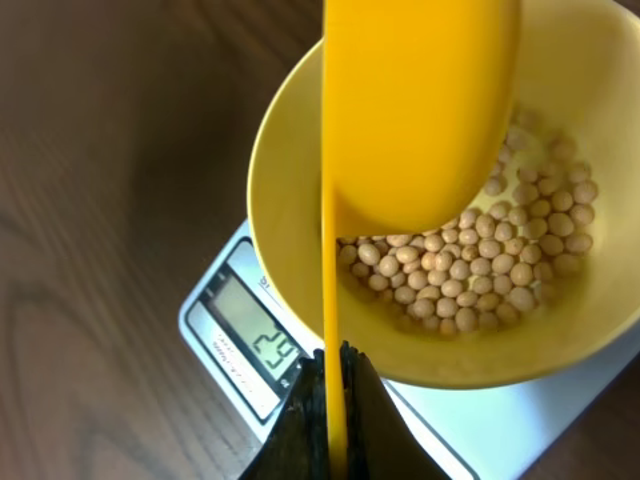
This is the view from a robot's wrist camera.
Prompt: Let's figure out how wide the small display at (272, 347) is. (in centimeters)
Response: 1.7 centimeters

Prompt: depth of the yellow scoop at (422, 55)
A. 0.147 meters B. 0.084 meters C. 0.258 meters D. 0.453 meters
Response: B

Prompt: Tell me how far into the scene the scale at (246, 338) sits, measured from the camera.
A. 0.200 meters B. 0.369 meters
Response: A

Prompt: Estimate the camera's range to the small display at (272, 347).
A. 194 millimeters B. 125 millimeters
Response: A

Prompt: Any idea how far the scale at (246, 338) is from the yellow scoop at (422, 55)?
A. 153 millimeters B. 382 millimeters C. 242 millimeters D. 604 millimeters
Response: A

